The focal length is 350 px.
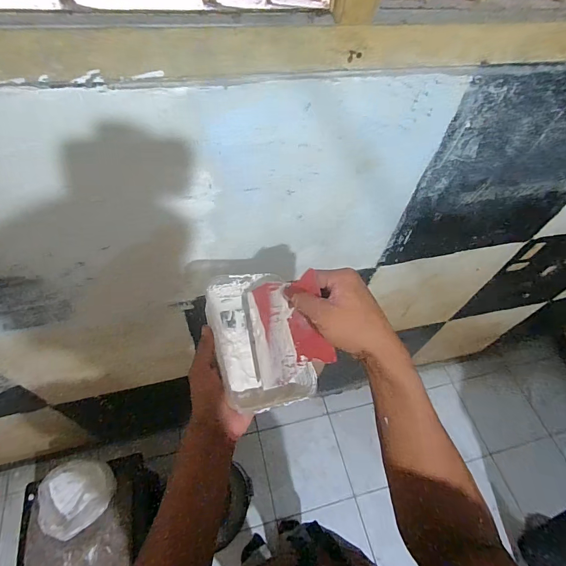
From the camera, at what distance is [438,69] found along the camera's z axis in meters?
0.398

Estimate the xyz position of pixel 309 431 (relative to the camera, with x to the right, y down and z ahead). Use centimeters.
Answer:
(10.0, 58.7, 138.0)

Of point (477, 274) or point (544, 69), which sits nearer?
point (544, 69)

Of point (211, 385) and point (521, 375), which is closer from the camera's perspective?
point (211, 385)

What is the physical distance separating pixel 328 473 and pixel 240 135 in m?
1.272

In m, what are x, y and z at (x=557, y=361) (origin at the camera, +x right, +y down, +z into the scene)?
(1.228, 0.353, 1.577)

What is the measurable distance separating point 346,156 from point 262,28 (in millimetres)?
188

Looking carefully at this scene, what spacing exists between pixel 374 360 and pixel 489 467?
1.459 meters

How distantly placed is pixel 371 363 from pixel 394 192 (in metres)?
0.320

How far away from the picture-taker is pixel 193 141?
39.2 cm

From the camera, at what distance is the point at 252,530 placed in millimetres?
1192

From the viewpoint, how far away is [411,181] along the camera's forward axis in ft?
1.796

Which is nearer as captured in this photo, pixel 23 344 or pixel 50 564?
pixel 23 344

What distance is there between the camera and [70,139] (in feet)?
1.173

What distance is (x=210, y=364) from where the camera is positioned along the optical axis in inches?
16.01

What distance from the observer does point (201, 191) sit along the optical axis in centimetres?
45.4

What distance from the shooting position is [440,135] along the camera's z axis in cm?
48.3

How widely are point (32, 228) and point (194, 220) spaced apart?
201 mm

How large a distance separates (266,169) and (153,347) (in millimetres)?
522

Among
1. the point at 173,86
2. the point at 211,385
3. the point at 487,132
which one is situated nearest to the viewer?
the point at 173,86

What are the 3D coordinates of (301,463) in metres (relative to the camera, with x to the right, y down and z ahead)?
(0.068, 0.683, 1.325)

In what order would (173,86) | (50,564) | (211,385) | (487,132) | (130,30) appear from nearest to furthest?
(130,30) < (173,86) < (211,385) < (487,132) < (50,564)

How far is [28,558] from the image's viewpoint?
30.83 inches
